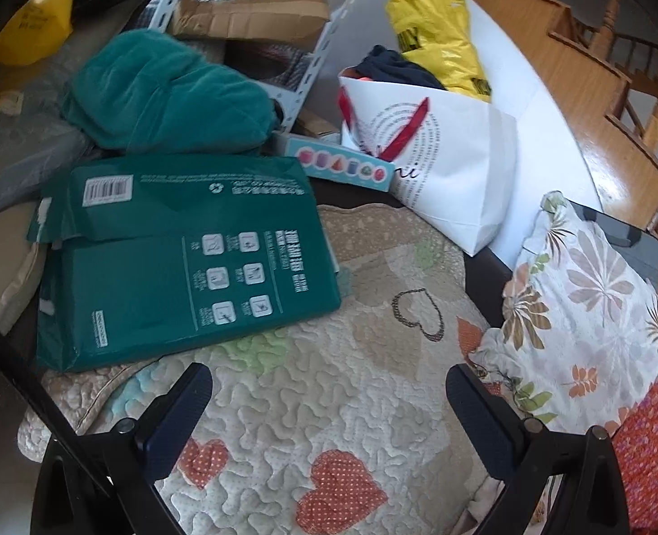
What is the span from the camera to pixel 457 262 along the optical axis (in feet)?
1.99

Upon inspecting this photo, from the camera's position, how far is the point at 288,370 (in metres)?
0.27

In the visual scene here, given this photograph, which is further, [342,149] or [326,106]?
[326,106]

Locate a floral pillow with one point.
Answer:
(590,307)

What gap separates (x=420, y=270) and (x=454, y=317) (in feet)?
0.40

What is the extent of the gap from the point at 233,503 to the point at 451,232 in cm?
58.8

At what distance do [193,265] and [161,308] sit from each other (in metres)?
0.05

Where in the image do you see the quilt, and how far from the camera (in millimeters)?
[315,388], 267 millimeters

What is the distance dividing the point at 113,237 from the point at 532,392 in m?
0.64

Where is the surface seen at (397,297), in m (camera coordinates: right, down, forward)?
(0.111, 0.049, 0.441)

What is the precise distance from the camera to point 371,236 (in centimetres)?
47.1

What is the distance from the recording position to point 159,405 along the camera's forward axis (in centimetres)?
6.7

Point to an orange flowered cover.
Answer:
(653,446)

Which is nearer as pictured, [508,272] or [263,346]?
[263,346]

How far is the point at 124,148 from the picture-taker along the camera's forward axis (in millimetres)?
252

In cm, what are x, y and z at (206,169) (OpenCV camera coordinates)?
(-14.0, -11.5, 28.3)

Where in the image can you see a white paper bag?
(446, 171)

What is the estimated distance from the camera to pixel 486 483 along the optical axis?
0.818ft

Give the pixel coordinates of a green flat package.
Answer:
(176, 262)

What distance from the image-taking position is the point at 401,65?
38.0 centimetres

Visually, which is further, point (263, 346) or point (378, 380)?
point (378, 380)

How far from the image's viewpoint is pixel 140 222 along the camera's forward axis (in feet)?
0.71
